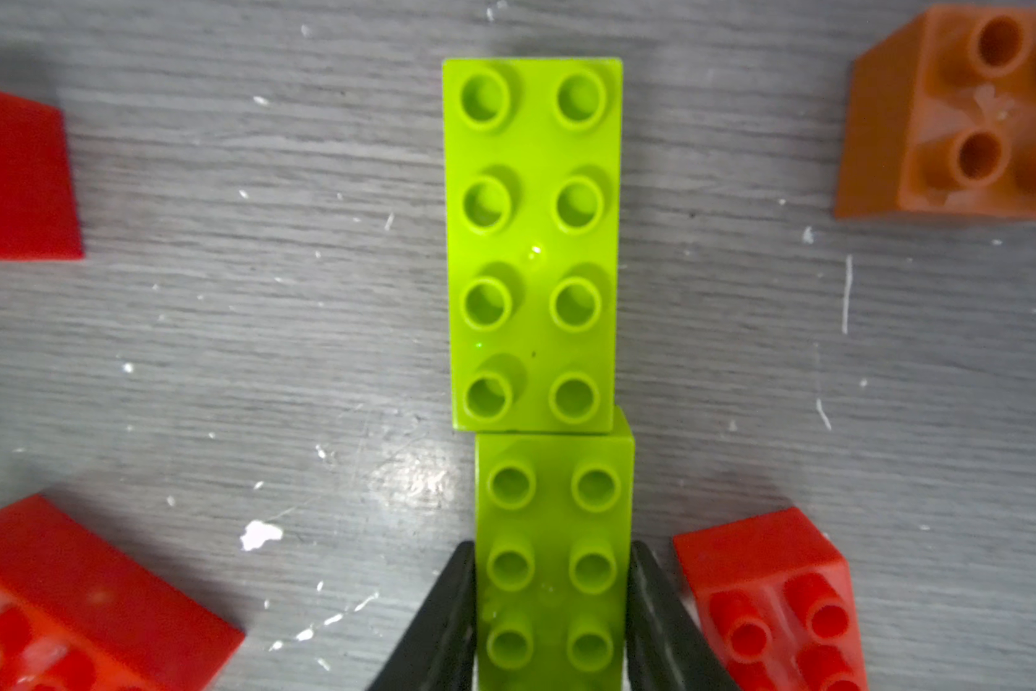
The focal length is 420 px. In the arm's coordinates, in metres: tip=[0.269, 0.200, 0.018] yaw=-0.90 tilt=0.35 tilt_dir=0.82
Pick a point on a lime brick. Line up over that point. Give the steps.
Lime brick: at (551, 527)
Spot straight below the gripper: (561, 560)
Error right in the picture ≈ 0.000 m
Error up in the picture ≈ 0.016 m
Picture right, in the arm's axes = (cos(yaw), sin(yaw)) = (cos(-0.90), sin(-0.90)) = (0.622, -0.783)
Picture up, in the arm's axes = (-sin(yaw), cos(yaw)) = (0.783, 0.622)
Move = error right × picture right + error up × picture up = 0.000 × (0.622, -0.783) + 0.016 × (0.783, 0.622) = (0.013, 0.010) m
Goal = tip + move = (0.269, 0.200) + (0.013, 0.010) = (0.282, 0.210) m
Distance to move = √(0.013² + 0.010²) = 0.016 m
Lined up already (within 0.02 m)? 0.016 < 0.02, so yes
